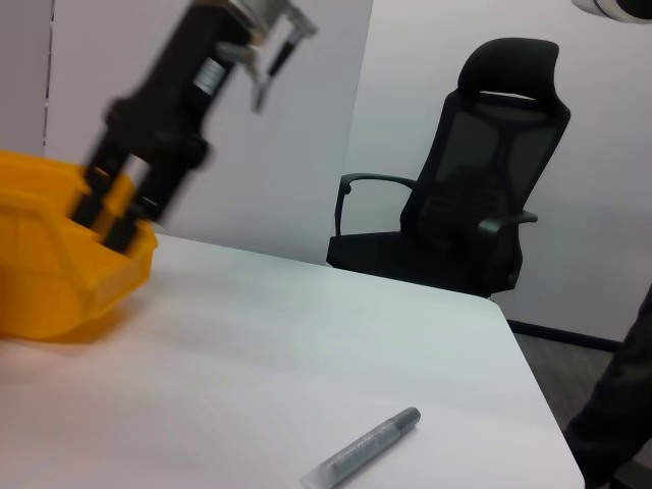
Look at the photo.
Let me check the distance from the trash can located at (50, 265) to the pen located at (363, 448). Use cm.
26.1
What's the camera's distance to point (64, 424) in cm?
39.2
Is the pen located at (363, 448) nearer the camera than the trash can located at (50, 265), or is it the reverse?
pen
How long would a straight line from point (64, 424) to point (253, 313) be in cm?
24.8
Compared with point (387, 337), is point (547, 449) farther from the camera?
Nope.
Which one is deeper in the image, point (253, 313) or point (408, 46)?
point (408, 46)
